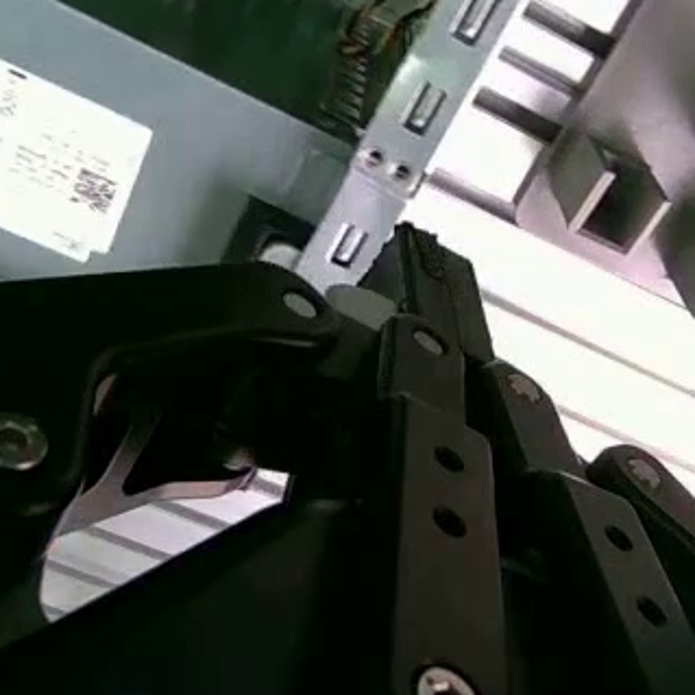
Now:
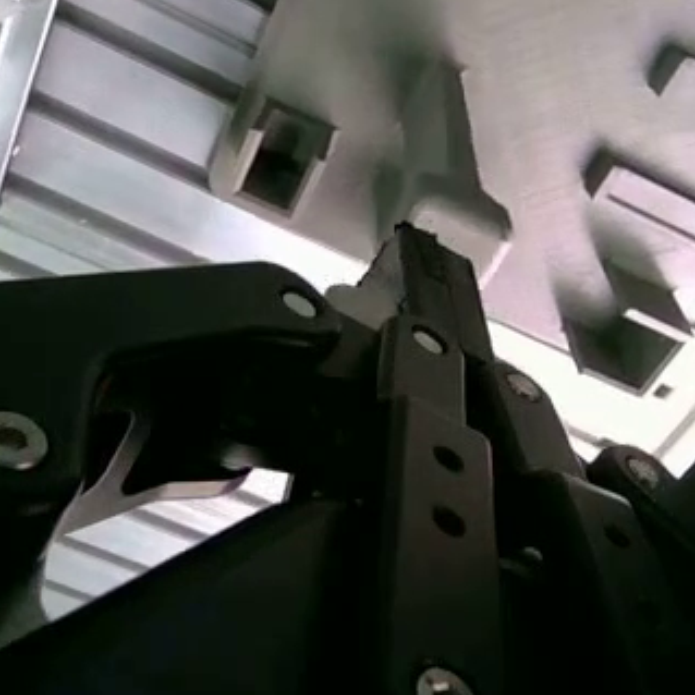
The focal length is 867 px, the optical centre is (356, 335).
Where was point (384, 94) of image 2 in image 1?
out of view
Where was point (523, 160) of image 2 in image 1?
out of view
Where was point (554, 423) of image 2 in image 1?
on the gripper
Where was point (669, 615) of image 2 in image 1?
on the gripper
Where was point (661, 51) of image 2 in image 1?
out of view
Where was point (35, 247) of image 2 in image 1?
hidden
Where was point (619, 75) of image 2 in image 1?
out of view
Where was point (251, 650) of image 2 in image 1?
on the gripper
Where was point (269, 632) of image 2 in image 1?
on the gripper
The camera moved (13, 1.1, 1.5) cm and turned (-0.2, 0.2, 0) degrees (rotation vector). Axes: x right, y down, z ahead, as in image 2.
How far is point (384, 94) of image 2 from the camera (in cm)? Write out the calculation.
In image 1: out of view, so can't triangulate
Depth ≈ 34.0 cm
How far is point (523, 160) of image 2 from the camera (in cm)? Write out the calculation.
In image 1: out of view, so can't triangulate
Depth ≈ 35.0 cm
